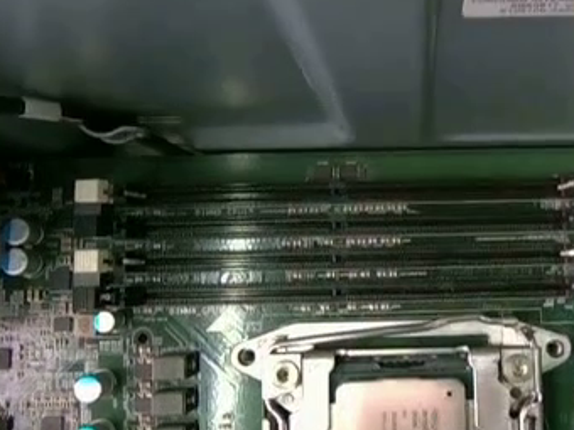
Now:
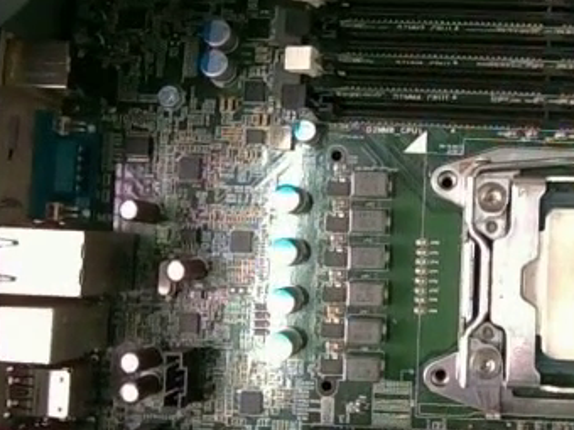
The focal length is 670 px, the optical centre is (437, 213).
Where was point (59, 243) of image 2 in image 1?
out of view
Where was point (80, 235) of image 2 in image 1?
out of view
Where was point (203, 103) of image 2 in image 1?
[11, 295]
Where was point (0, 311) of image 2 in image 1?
out of view
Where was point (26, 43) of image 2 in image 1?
out of view
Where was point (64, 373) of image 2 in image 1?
out of view
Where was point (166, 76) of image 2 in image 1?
out of view
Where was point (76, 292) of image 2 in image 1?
out of view
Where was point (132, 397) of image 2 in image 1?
out of view
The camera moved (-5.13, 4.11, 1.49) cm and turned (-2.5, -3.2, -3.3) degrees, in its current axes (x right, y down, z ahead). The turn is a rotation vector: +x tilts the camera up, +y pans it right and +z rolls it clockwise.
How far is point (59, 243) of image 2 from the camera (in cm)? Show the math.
Same point in image 1: out of view, so can't triangulate
Estimated depth ≈ 16.5 cm
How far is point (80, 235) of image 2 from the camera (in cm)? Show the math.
Same point in image 1: out of view, so can't triangulate
Estimated depth ≈ 16.5 cm
